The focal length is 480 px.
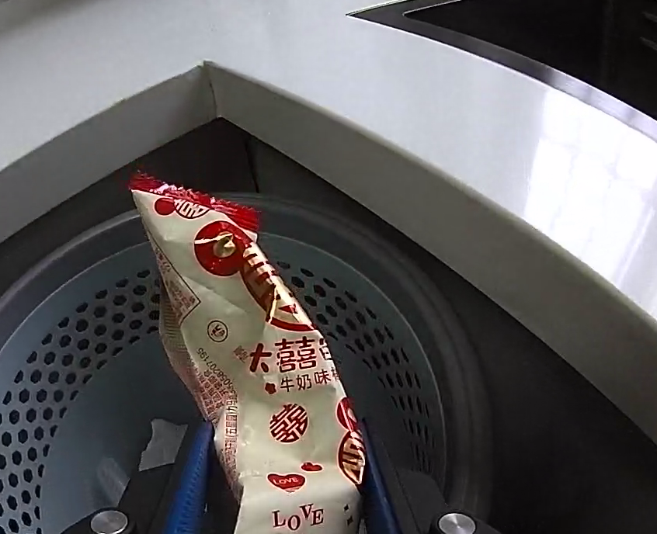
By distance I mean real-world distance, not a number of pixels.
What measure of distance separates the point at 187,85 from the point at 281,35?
61 millimetres

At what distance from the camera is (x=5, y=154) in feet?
0.66

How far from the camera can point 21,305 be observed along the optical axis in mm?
226

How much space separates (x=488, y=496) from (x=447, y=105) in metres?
0.14

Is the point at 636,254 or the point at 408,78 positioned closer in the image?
the point at 636,254

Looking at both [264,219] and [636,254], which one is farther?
[264,219]

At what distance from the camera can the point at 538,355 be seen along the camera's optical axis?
0.16m

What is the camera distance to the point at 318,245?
23.8 centimetres

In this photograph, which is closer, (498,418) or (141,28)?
(498,418)

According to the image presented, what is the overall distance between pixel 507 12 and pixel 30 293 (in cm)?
38.9

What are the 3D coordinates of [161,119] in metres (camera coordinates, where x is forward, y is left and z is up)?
(0.238, 0.087, 0.082)

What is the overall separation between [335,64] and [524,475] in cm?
20.5

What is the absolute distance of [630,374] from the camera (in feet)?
0.38

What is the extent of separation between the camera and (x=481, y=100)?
179 mm

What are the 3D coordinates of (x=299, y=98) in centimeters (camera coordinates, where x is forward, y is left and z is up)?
(19.0, 1.1, 7.0)

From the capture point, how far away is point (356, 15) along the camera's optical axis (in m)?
0.27

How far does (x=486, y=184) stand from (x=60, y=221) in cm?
21.4

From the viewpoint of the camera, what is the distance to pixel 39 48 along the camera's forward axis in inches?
13.78

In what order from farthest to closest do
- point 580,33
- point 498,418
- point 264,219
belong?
point 580,33, point 264,219, point 498,418

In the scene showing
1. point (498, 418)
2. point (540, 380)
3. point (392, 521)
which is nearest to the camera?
point (392, 521)

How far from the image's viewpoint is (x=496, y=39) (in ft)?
1.08

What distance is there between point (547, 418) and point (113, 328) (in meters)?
0.25

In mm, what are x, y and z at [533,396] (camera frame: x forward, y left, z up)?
(168, -80, -48)
